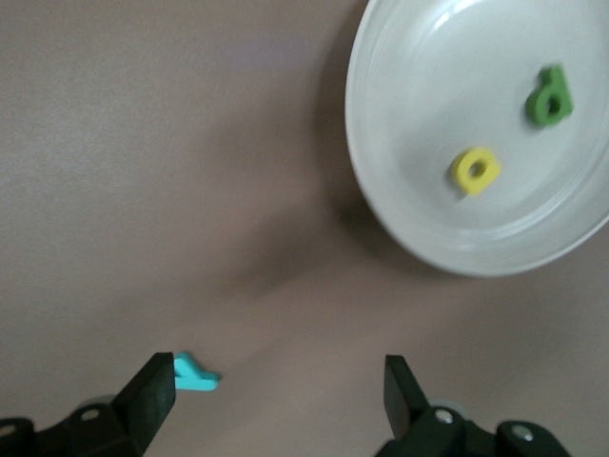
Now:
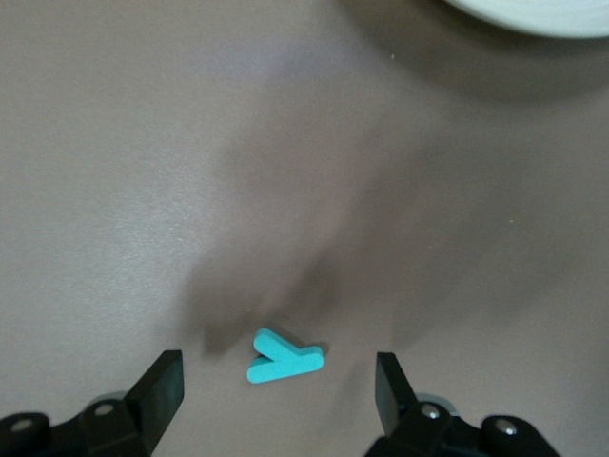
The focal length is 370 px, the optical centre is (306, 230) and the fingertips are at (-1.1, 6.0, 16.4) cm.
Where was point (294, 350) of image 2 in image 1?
[198, 373]
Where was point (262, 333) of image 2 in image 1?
[180, 357]
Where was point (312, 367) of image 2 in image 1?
[207, 388]
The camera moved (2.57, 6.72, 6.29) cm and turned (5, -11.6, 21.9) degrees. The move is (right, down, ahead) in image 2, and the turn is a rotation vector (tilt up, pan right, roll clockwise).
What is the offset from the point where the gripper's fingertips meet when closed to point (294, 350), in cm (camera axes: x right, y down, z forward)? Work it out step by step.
Same point in image 1: (198, 373)
Lens distortion: small
With the camera's turn undone = (198, 373) rotated by (-5, 11.6, -21.9) degrees = (339, 424)
Shift in y = 424 - 350 = 74 px
Pixels from centre = 424 - 230 = 194 px
Depth = (focal length * move down - pixels from centre * move ahead) / shift = (370 * 6.72 - 194 * 6.29) / 74 = (2486.4 - 1220.26) / 74 = 1266.14 / 74 = 17.1 cm
Right of the camera = (x - centre x) * depth / focal length = (294 - 306) * 17.1 / 370 = -0.6 cm
Down from the camera = (y - centre y) * depth / focal length = (350 - 230) * 17.1 / 370 = 5.5 cm
From the fingertips = (right, down, depth) - fingertips = (-0.6, 5.5, 17.1) - (-1.1, 6.0, 16.4) = (0.5, -0.5, 0.7) cm
Between the fingers? maybe
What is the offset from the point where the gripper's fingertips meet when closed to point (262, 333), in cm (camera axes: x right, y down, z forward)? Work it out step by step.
Same point in image 1: (180, 357)
Lens distortion: small
With the camera's turn undone = (180, 357) rotated by (-5, 11.6, -21.9) degrees = (316, 413)
Shift in y = 413 - 333 = 80 px
Pixels from centre = 413 - 230 = 183 px
Depth = (focal length * move down - pixels from centre * move ahead) / shift = (370 * 6.72 - 183 * 6.29) / 80 = (2486.4 - 1151.07) / 80 = 1335.33 / 80 = 16.7 cm
Right of the camera = (x - centre x) * depth / focal length = (262 - 306) * 16.7 / 370 = -2.0 cm
Down from the camera = (y - centre y) * depth / focal length = (333 - 230) * 16.7 / 370 = 4.6 cm
From the fingertips = (right, down, depth) - fingertips = (-2.0, 4.6, 16.7) - (-1.1, 6.0, 16.4) = (-0.9, -1.4, 0.3) cm
Between the fingers? maybe
